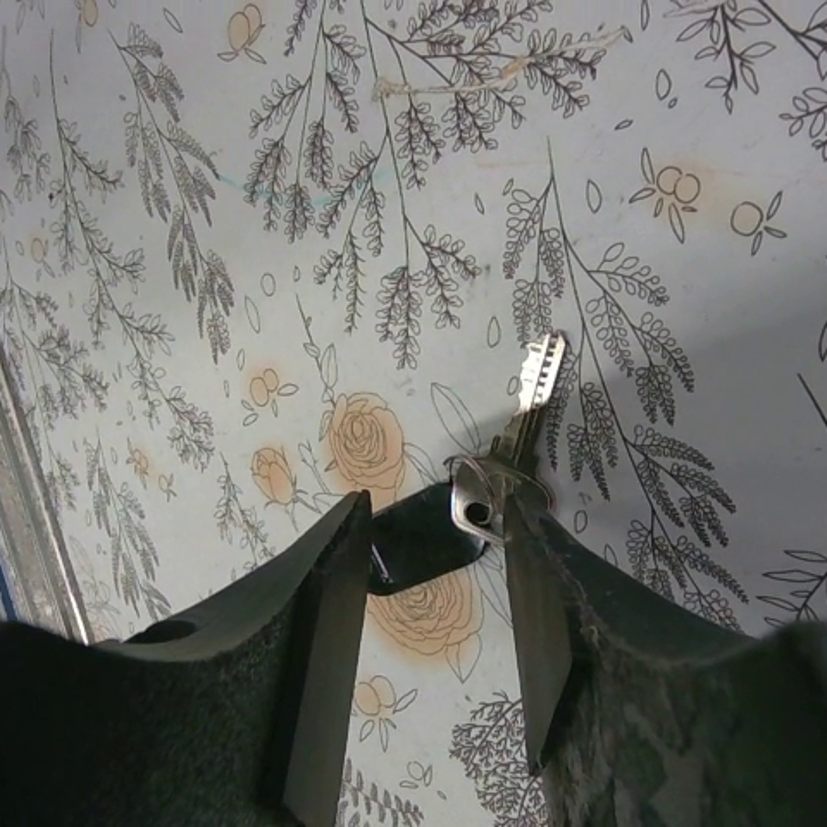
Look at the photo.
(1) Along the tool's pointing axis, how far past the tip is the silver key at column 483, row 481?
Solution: 1.0cm
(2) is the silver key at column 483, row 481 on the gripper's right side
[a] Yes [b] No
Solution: a
